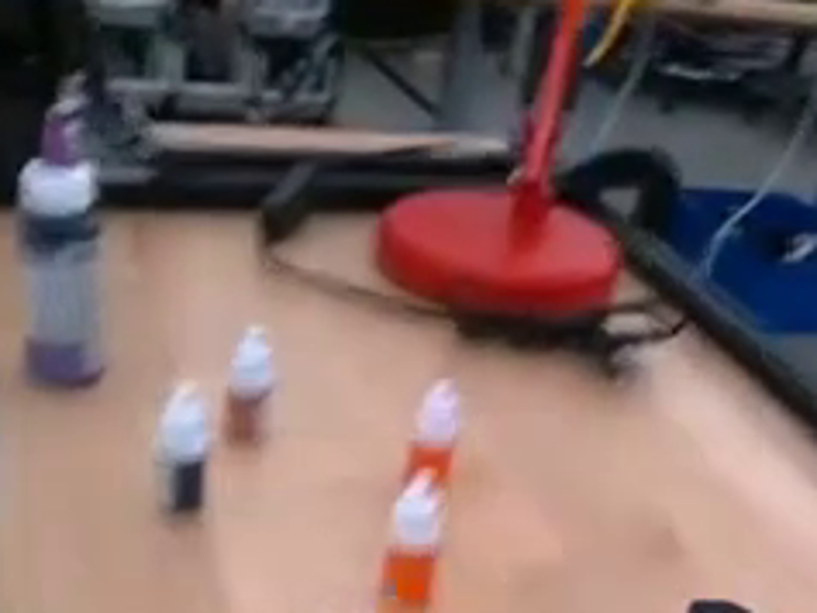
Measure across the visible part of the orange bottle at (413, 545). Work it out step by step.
Real span ~ 5.0 cm
Opposite edges: (403, 609), (425, 473)
Span in the image = sqrt((425 - 403)**2 + (609 - 473)**2) = 138 px
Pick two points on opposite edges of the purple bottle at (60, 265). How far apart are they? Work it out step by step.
Real span ~ 11.8 cm
Opposite edges: (52, 109), (67, 388)
Span in the image = sqrt((67 - 52)**2 + (388 - 109)**2) = 279 px
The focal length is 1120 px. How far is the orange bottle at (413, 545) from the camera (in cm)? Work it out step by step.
Depth = focal length * real span / span in the image = 1120 * 5.0 / 138 = 40.6 cm
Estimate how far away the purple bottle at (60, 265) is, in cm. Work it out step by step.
Depth = focal length * real span / span in the image = 1120 * 11.8 / 279 = 47.4 cm
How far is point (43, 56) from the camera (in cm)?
61.5
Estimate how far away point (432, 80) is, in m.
2.593
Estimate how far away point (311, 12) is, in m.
2.105
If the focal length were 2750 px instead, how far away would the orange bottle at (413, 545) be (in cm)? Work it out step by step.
Depth = focal length * real span / span in the image = 2750 * 5.0 / 138 = 99.6 cm
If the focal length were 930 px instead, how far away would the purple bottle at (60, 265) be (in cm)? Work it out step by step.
Depth = focal length * real span / span in the image = 930 * 11.8 / 279 = 39.3 cm
